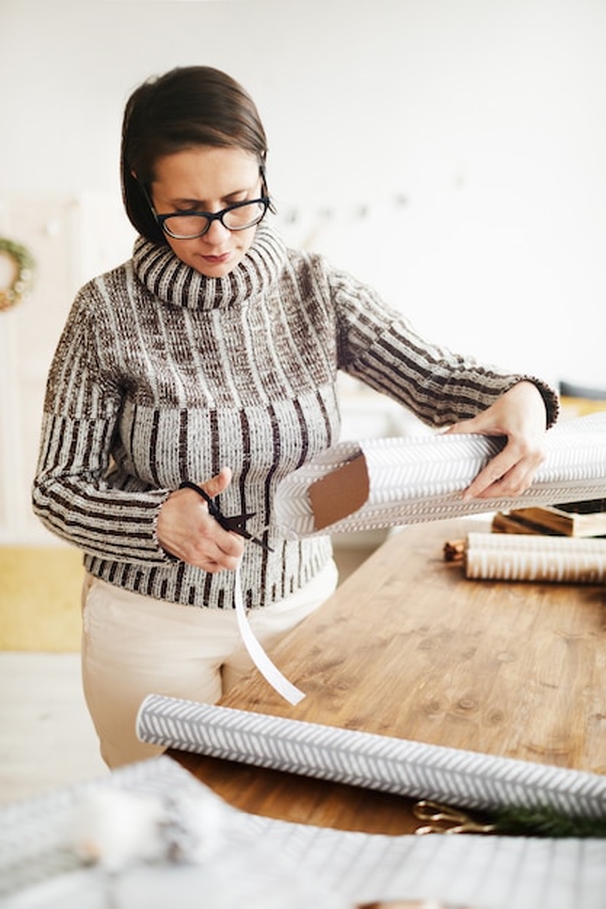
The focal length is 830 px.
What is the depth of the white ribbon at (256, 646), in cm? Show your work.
Edges: (234, 571), (299, 703)
Actual size ≈ 17.6 cm
Apparent size = √((299 - 234)² + (703 - 571)²) = 147 px
Depth = focal length × actual size / apparent size = 830 × 17.6 / 147 = 99.4 cm
